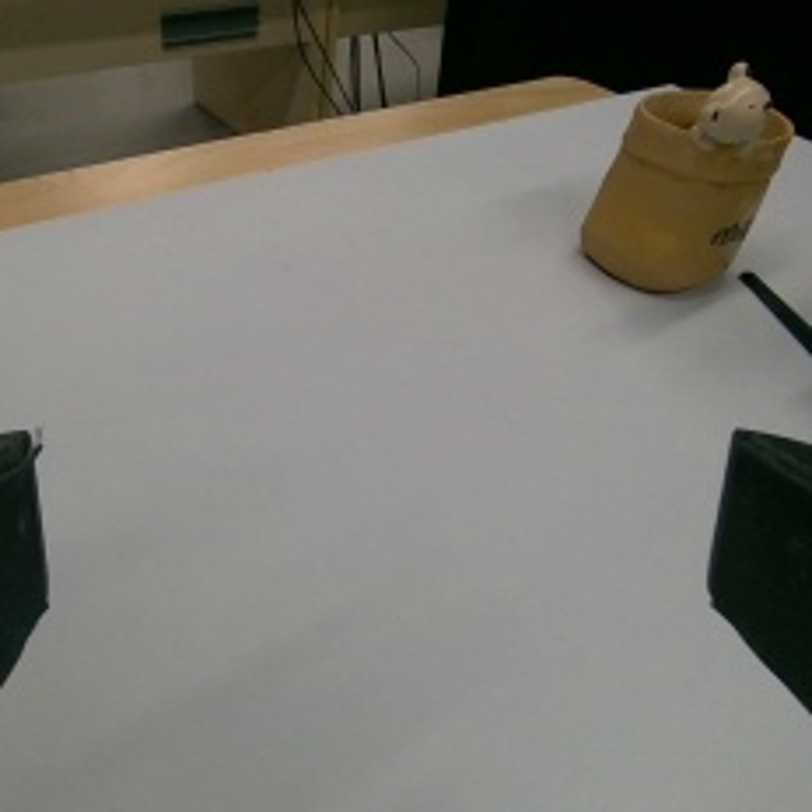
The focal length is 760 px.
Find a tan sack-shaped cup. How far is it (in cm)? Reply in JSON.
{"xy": [708, 138], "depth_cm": 33.2}
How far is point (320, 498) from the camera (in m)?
0.266
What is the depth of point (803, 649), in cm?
8.1
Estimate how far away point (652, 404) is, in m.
0.316
